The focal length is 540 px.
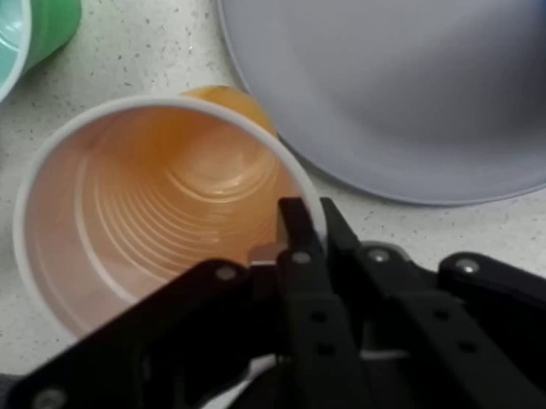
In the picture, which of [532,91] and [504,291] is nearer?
[504,291]

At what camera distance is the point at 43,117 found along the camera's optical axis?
12.40 inches

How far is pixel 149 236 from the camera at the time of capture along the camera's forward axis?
0.718ft

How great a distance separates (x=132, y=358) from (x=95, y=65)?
252mm

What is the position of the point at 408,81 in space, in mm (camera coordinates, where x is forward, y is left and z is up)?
(313, -76, 70)

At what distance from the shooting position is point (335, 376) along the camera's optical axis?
0.270ft

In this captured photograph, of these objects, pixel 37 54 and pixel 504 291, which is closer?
pixel 504 291

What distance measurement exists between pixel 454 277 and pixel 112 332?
7.6cm

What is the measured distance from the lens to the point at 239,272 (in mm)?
121

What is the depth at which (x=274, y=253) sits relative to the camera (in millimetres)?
136

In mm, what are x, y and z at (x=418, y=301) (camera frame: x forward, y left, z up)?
(104, -26, -18)

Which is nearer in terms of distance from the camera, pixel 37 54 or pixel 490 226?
pixel 37 54

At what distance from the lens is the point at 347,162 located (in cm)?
32.2

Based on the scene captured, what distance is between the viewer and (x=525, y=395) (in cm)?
8.1

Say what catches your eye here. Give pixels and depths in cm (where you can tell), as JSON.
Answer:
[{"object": "plate", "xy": [397, 102], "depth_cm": 31.7}, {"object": "green cup", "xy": [52, 6]}]

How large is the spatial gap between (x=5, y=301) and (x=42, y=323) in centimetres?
3.0

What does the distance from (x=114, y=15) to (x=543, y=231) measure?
289 millimetres

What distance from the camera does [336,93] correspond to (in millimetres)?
313
